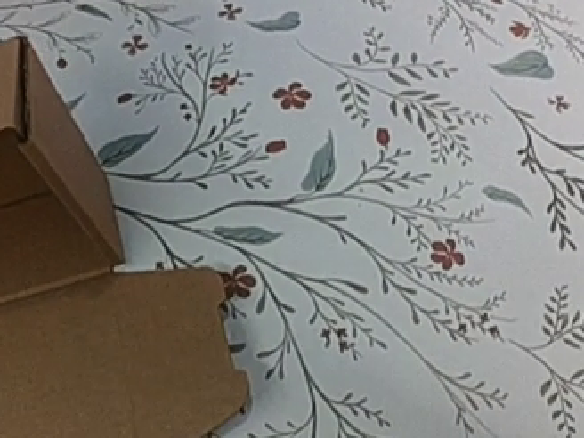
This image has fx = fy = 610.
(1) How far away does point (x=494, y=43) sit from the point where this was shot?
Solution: 0.297 metres
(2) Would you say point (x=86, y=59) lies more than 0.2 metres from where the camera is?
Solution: Yes
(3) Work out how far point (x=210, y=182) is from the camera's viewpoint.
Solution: 0.270 metres
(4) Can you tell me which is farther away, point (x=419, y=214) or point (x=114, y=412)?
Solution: Point (x=419, y=214)
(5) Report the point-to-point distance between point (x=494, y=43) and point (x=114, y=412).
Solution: 0.252 metres
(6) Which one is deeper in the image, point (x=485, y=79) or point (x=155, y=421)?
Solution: Point (x=485, y=79)
